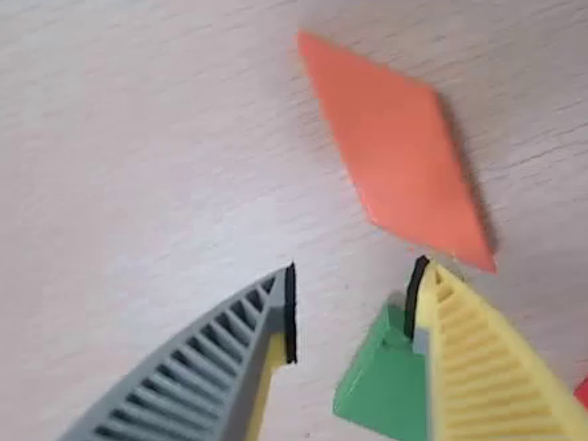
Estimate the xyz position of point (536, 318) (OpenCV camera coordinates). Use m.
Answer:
(0.065, 0.026, 0.160)

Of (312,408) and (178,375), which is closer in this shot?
(178,375)

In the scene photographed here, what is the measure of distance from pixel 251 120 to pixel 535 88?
2.65 inches

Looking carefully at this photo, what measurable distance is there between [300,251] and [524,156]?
0.201 ft

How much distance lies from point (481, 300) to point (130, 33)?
9.8cm

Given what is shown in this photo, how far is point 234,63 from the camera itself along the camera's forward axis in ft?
0.465

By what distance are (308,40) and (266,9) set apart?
0.013 meters

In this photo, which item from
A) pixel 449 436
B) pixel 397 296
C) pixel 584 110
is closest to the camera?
pixel 449 436

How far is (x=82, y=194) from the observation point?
6.24 inches

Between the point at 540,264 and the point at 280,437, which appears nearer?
the point at 540,264

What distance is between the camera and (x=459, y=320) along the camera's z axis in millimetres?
108

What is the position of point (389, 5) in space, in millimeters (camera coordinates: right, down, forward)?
(21, -48, 133)

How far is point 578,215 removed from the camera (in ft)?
0.484

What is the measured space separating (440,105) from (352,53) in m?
0.023

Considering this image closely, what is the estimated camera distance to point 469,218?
142mm

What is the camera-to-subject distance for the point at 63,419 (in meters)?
0.190

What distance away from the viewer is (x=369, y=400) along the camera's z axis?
16.6 centimetres

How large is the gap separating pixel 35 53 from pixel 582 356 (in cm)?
16.0

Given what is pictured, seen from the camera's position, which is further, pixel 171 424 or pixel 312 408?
pixel 312 408

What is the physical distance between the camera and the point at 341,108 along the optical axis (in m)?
0.135

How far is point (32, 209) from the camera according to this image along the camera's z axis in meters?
0.161

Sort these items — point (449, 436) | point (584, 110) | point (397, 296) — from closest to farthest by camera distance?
point (449, 436)
point (584, 110)
point (397, 296)

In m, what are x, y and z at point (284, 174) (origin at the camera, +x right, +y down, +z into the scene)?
(-0.002, -0.012, 0.151)
